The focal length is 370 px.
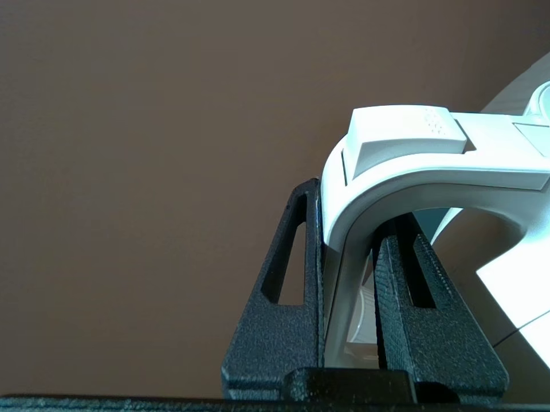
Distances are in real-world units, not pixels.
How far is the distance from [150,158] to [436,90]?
1.419 feet

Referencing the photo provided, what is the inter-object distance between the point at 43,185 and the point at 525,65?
73.8cm

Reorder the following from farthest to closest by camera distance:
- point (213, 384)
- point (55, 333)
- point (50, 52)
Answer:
point (213, 384) → point (55, 333) → point (50, 52)

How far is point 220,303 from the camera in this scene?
54.9 cm

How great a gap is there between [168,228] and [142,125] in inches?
5.20

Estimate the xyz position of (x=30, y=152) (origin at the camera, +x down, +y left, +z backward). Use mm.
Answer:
(-59, 269, -444)

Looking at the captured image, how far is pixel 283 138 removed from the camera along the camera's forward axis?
521mm

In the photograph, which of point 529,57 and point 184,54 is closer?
point 184,54

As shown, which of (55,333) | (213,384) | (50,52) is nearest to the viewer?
(50,52)

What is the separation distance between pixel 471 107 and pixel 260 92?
0.35 m

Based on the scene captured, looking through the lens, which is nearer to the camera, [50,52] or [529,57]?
[50,52]

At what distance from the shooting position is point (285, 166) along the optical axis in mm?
530

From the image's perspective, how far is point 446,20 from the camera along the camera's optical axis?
1.787ft

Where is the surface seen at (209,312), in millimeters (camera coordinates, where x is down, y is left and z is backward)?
(153, 92, -547)

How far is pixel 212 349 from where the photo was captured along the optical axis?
561mm

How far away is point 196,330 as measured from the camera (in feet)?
1.80

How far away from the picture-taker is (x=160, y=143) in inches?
18.85

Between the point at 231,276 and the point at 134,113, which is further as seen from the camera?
the point at 231,276

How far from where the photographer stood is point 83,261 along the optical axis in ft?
1.59

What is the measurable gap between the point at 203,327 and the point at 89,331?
143 mm

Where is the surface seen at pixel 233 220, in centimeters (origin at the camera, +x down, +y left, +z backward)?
(2.1, 5.5, -52.7)

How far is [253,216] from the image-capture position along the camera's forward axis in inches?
21.01

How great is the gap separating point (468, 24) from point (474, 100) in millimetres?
118
